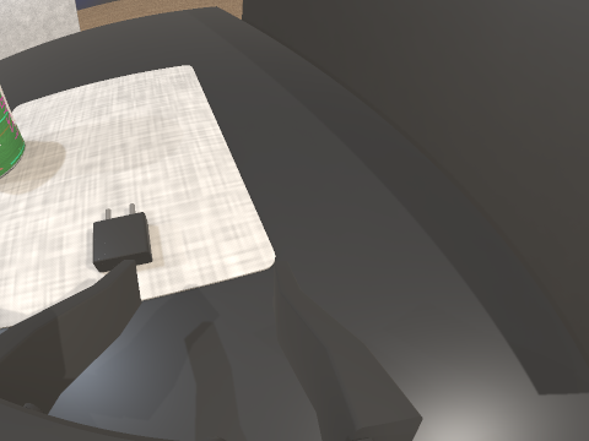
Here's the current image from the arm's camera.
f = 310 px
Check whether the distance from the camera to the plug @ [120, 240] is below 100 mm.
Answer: No.
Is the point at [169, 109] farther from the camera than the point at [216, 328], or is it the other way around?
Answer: point at [169, 109]
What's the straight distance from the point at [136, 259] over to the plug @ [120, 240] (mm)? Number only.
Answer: 16
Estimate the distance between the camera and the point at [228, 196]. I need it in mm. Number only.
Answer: 235
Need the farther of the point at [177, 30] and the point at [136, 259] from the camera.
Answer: point at [177, 30]
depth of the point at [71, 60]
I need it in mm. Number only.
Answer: 380
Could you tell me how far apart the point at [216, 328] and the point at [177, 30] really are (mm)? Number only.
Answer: 559
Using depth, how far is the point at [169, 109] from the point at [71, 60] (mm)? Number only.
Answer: 295
